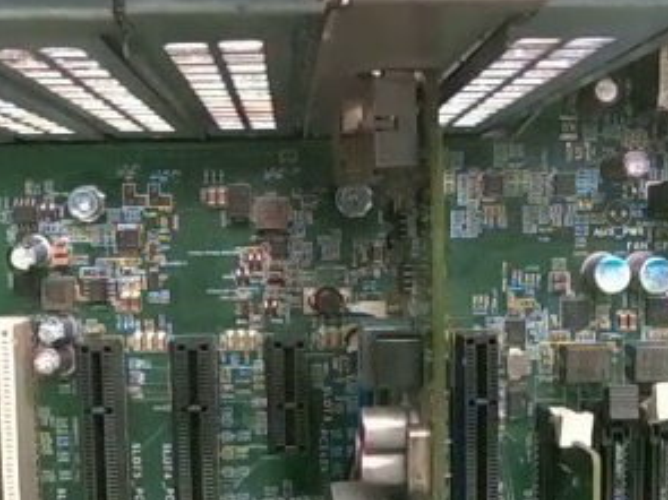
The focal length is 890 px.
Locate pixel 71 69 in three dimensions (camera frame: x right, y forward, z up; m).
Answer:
(-0.034, 0.115, 0.023)

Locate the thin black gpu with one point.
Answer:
[433, 324]

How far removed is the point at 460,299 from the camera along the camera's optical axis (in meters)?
0.20

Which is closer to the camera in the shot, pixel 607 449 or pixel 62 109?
pixel 62 109

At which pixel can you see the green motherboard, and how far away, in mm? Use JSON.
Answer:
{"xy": [209, 302], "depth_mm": 197}

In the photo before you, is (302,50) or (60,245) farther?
(60,245)

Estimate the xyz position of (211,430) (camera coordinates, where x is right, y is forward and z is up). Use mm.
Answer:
(-27, 197, -40)

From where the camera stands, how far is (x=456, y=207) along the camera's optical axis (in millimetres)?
200

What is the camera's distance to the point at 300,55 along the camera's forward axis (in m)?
0.11

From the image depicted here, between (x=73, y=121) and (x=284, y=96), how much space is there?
46 mm

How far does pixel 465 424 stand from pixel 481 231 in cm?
4.3

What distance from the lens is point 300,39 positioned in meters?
0.10

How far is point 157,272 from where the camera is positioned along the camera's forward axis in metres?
0.20

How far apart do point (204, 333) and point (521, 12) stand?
0.402 ft

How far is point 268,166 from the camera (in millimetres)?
198

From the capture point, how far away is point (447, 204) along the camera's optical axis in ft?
0.66

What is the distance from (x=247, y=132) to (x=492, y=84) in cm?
6.7

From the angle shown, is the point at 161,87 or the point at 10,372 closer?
the point at 161,87

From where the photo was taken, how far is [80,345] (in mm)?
192
